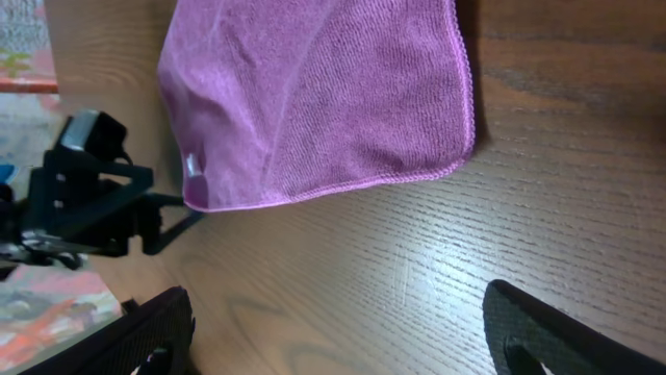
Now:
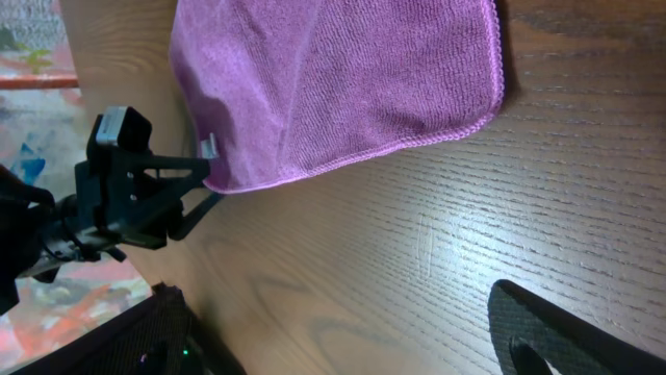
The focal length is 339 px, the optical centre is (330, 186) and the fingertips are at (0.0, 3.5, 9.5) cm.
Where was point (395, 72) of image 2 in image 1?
[377, 112]
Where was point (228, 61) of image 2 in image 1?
[216, 85]
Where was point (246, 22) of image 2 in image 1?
[236, 50]
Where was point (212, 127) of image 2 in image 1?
[196, 147]
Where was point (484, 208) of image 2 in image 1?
[456, 244]
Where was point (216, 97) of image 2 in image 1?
[202, 118]
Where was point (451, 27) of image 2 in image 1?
[429, 77]
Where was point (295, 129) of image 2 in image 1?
[280, 157]
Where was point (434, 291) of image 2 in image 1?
[408, 320]
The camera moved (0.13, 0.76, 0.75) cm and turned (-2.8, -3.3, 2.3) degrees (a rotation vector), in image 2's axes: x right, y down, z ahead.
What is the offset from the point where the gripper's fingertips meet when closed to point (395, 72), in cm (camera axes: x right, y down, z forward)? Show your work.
Same point in image 1: (377, 112)
Lens distortion: small
Corrected for the turn = (377, 112) rotated by (2.8, 3.3, -2.3) degrees = (394, 91)
Shift in y = 91 − 72 = 19 px
Pixels from centre = 91 − 186 = -95 px
Depth = (focal length × move down − pixels from centre × move ahead) ÷ shift = (339 × 0.76 − (-95) × 0.75) ÷ 19 = (257.64 − (-71.25)) ÷ 19 = 328.89 ÷ 19 = 17.3 cm
Right of the camera = (x − centre x) × depth ÷ focal length = (395 − 330) × 17.3 ÷ 339 = 3.3 cm
Down from the camera = (y − centre y) × depth ÷ focal length = (72 − 186) × 17.3 ÷ 339 = -5.8 cm
From the fingertips = (right, down, depth) − fingertips = (3.3, -5.8, 17.3) − (0.0, 3.5, 9.5) = (3.3, -9.3, 7.8) cm
Would the fingertips close on that exact spot? no
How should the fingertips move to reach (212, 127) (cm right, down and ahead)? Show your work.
Same point in image 1: (196, 147)
Lens distortion: small
Corrected for the turn = (196, 147) rotated by (2.8, 3.3, -2.3) degrees = (216, 136)
Shift in y = 136 − 127 = 9 px, too small to triangulate
Estimated depth ≈ 31.8 cm
Right of the camera = (x − centre x) × depth ÷ focal length = (212 − 330) × 31.8 ÷ 339 = -11.1 cm
Down from the camera = (y − centre y) × depth ÷ focal length = (127 − 186) × 31.8 ÷ 339 = -5.5 cm
From the fingertips = (right, down, depth) − fingertips = (-11.1, -5.5, 31.8) − (0.0, 3.5, 9.5) = (-11.1, -9.0, 22.3) cm
Would the fingertips close on that exact spot? no
